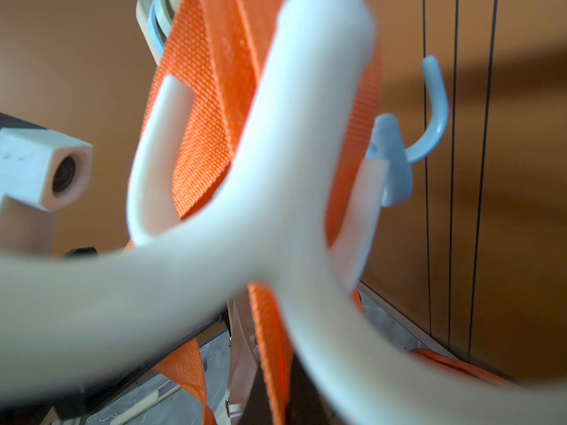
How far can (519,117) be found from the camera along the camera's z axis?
0.798ft

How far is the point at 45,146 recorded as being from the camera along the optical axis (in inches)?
4.08

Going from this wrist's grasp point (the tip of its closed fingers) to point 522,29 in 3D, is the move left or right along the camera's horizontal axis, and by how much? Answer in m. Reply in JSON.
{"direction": "right", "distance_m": 0.221}

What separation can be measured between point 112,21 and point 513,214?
678 millimetres

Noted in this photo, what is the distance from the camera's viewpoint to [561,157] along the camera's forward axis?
22.8 cm

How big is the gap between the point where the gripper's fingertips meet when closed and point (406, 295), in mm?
530

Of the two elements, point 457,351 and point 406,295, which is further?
point 406,295

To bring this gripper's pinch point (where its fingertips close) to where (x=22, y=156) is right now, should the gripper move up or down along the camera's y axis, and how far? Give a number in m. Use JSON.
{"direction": "up", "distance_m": 0.071}

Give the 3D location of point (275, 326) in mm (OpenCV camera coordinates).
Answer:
(-2, 29, 66)

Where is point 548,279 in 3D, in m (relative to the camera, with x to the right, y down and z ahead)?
(0.312, 0.073, 0.281)

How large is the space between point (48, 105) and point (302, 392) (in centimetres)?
58.7

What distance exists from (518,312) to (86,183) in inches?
19.41

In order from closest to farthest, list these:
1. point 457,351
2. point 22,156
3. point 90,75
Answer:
point 22,156, point 90,75, point 457,351

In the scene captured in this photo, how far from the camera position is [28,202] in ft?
0.350

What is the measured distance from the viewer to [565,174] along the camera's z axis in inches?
9.10

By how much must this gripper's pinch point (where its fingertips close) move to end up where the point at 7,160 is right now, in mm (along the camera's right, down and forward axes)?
(-117, -69, 3)

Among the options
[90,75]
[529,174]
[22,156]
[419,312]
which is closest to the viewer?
[22,156]

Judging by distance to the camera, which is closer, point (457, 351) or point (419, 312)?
point (457, 351)

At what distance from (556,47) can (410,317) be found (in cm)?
50.3

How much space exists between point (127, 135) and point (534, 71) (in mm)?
607

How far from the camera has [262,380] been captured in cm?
6.9

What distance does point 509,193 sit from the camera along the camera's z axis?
0.279m

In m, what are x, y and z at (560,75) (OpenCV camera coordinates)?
(0.245, -0.113, 0.207)

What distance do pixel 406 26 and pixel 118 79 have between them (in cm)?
49.4

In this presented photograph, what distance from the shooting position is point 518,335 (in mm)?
343

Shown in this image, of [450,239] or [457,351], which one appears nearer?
[450,239]

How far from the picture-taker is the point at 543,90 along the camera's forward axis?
0.723 feet
